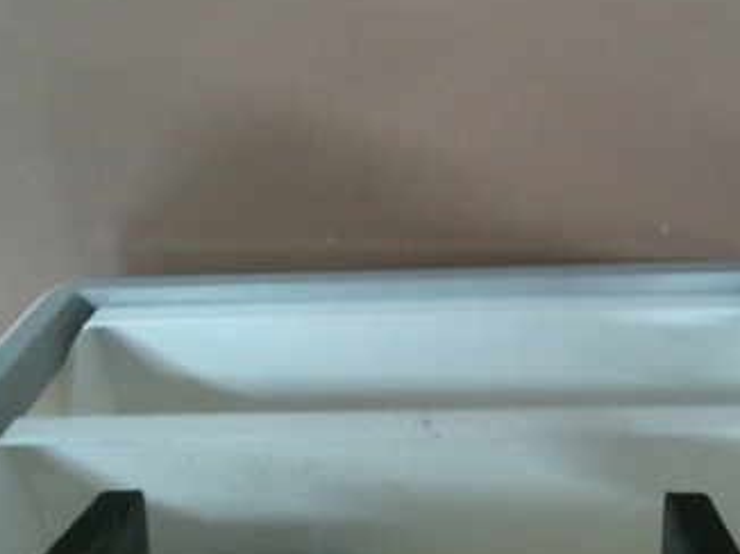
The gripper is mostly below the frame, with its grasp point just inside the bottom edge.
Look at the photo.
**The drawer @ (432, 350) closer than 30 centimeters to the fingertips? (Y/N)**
Y

